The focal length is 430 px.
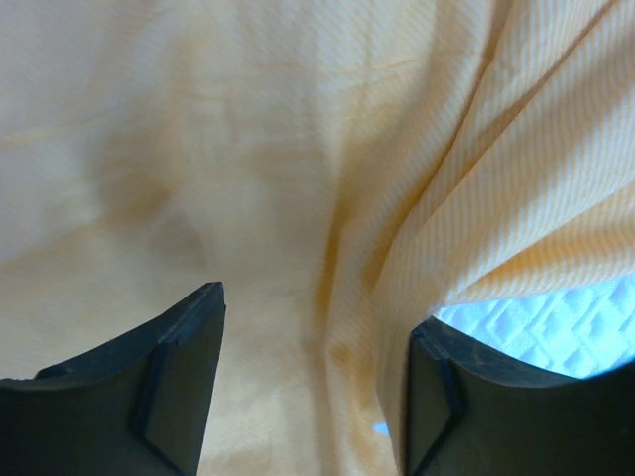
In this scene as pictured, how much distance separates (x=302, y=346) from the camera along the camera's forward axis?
187mm

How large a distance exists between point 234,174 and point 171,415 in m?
0.09

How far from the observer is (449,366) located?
78 millimetres

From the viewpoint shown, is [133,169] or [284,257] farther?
[284,257]

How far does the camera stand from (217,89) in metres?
0.14

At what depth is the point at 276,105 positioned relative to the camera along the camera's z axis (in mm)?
143

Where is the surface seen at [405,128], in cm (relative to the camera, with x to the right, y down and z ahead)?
(3.1, -3.9, 15.4)

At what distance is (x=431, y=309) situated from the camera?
142 mm

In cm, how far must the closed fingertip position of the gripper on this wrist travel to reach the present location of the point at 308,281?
2.7

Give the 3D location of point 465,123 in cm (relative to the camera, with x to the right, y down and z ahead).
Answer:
(5.1, -3.9, 14.8)

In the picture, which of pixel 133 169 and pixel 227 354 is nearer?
pixel 133 169

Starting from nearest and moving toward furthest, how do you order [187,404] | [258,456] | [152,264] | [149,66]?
[187,404] < [149,66] < [152,264] < [258,456]

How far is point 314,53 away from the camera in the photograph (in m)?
0.14

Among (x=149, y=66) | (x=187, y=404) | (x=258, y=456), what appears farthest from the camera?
(x=258, y=456)

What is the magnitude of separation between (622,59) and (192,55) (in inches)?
5.47

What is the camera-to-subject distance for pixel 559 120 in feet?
0.47

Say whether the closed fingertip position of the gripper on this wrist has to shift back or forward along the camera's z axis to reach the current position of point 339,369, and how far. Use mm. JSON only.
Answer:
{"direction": "forward", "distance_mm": 29}

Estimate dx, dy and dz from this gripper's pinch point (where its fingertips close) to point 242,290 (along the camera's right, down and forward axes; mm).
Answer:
(-23, 2, 22)

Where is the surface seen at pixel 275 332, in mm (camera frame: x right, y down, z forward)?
(-18, 41, 183)

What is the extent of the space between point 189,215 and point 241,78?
0.05m

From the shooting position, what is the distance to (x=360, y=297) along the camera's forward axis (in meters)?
0.17

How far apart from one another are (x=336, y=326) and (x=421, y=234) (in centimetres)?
5.2

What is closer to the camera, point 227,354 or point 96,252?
point 96,252

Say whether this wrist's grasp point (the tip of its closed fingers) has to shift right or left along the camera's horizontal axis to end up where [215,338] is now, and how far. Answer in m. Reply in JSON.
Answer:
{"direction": "left", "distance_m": 0.025}

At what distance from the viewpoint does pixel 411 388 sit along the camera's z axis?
98mm

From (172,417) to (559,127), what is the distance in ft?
0.47
